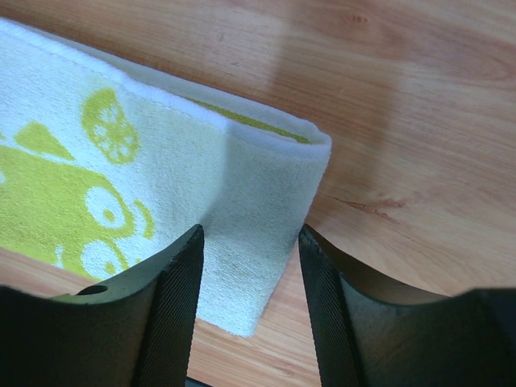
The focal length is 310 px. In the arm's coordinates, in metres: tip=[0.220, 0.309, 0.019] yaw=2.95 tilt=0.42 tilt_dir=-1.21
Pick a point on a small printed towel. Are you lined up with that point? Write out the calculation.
Small printed towel: at (124, 153)
Where the gripper would land: (252, 234)
Gap right in the image ≈ -0.054 m
Gap up in the image ≈ 0.039 m
Image right, in the arm's axes = (cos(yaw), sin(yaw)) = (cos(2.95), sin(2.95)) = (-0.982, 0.190)
Image up, in the arm's axes = (-sin(yaw), cos(yaw)) = (-0.190, -0.982)
Move = gap right × image right + gap up × image up = -0.054 × (-0.982, 0.190) + 0.039 × (-0.190, -0.982) = (0.046, -0.049) m
Goal = tip + move = (0.220, 0.309) + (0.046, -0.049) = (0.266, 0.260) m
Length of the move = √(0.046² + (-0.049)²) = 0.067 m
Lined up (within 0.02 m)? 0.067 ≥ 0.02, so no
